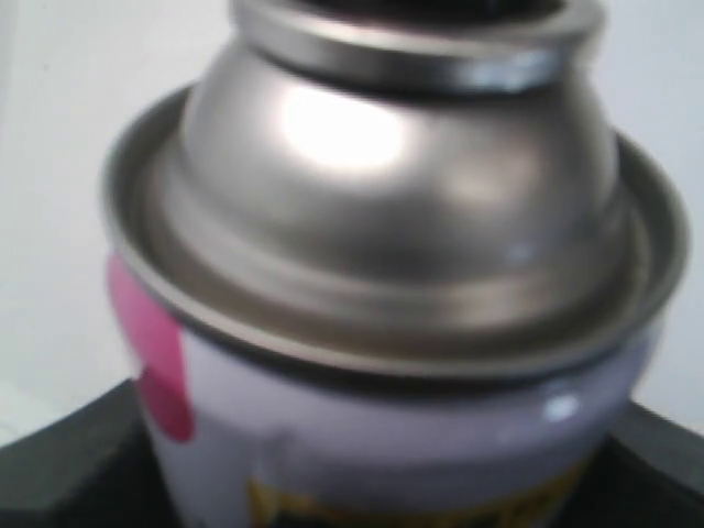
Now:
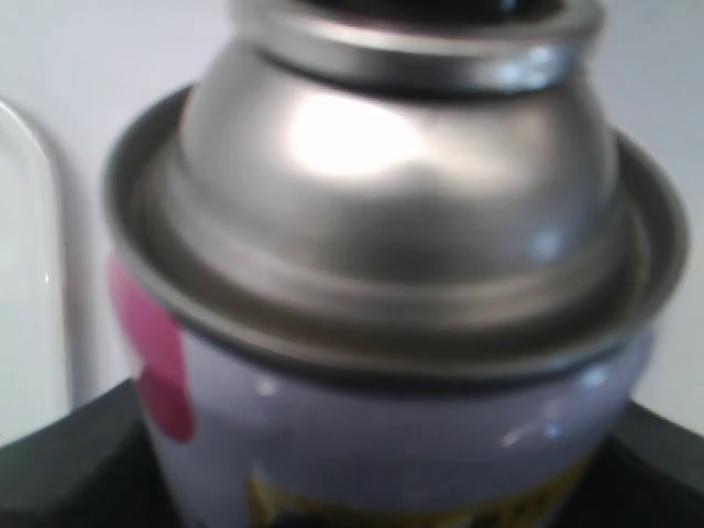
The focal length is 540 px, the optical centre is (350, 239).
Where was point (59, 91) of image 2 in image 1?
out of view
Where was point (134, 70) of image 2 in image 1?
out of view
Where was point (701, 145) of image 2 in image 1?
out of view
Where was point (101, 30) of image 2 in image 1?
out of view
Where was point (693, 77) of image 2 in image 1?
out of view
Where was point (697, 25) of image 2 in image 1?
out of view
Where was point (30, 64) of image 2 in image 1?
out of view
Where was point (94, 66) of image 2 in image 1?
out of view
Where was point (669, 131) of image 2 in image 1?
out of view
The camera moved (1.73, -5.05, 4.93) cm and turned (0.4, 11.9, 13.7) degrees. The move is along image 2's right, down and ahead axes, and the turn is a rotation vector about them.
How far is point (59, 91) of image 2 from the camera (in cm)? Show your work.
In image 1: out of view, so can't triangulate
Depth by eye ~ 15.6 cm
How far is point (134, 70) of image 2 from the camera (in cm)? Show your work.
In image 1: out of view, so can't triangulate
Depth by eye ~ 15.3 cm
